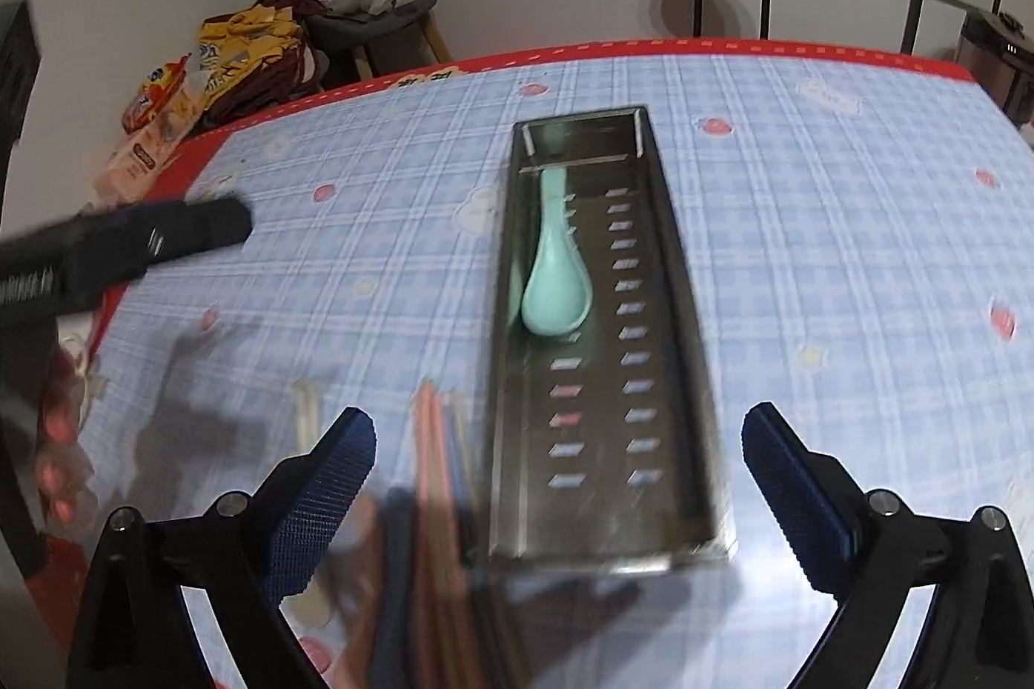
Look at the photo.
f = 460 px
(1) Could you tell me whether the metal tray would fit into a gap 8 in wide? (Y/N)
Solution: Y
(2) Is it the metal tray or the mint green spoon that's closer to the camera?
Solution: metal tray
